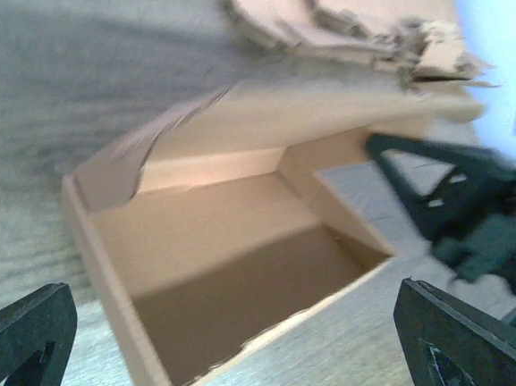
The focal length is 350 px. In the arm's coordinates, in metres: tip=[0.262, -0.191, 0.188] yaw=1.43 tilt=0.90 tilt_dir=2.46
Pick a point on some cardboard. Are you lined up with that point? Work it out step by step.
Cardboard: at (296, 5)
Where the gripper would land if lowered vertically: (96, 291)
Error right in the picture: about 0.191 m
Error up in the picture: about 0.318 m
Picture right, in the arm's axes = (cos(yaw), sin(yaw)) = (cos(1.43), sin(1.43)) = (0.140, 0.990)
Picture up, in the arm's axes = (-sin(yaw), cos(yaw)) = (-0.990, 0.140)
Move = error right * picture right + error up * picture up = 0.191 * (0.140, 0.990) + 0.318 * (-0.990, 0.140) = (-0.288, 0.234) m
Target = tip + move = (0.262, -0.191) + (-0.288, 0.234) = (-0.026, 0.043) m
Length of the move = sqrt((-0.288)^2 + 0.234^2) = 0.371 m
Lined up (within 0.02 m)? 0.371 >= 0.02, so no
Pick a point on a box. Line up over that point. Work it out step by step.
Box: at (215, 239)
Where the gripper would land if lowered vertically: (96, 291)
Error right in the picture: about 0.075 m
Error up in the picture: about 0.036 m
Picture right, in the arm's axes = (cos(yaw), sin(yaw)) = (cos(1.43), sin(1.43)) = (0.140, 0.990)
Picture up, in the arm's axes = (-sin(yaw), cos(yaw)) = (-0.990, 0.140)
Move = error right * picture right + error up * picture up = 0.075 * (0.140, 0.990) + 0.036 * (-0.990, 0.140) = (-0.025, 0.079) m
Target = tip + move = (0.262, -0.191) + (-0.025, 0.079) = (0.237, -0.112) m
Length of the move = sqrt((-0.025)^2 + 0.079^2) = 0.083 m
Lined up before moving (within 0.02 m)? 0.083 >= 0.02, so no
